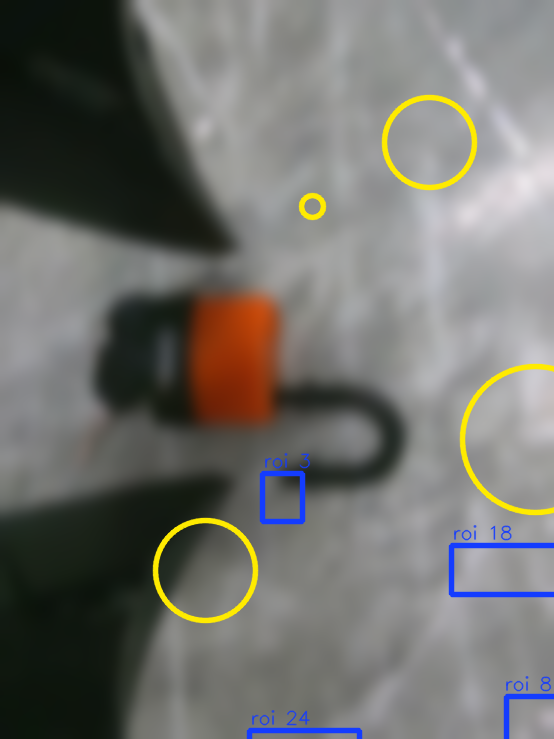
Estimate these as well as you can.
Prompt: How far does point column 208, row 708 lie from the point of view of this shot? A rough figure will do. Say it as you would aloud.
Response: One hundred sixty-seven millimetres

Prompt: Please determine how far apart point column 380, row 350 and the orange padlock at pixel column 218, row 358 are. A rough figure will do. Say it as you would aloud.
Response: Fifty-three millimetres

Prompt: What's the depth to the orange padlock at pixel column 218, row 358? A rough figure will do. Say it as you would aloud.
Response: One hundred forty-seven millimetres

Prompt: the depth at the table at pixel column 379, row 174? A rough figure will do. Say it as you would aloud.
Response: One hundred fifty millimetres

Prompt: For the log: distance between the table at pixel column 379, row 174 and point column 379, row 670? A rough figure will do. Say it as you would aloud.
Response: One hundred sixty-two millimetres

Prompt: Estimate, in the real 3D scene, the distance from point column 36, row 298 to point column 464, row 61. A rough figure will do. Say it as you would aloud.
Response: One hundred ninety-five millimetres

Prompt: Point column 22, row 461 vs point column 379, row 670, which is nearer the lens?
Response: Point column 379, row 670

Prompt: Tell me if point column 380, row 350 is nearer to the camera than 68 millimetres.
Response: No

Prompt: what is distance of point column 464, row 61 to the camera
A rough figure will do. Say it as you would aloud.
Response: One hundred forty-one millimetres

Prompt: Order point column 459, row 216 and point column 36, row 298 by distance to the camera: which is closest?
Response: Point column 459, row 216

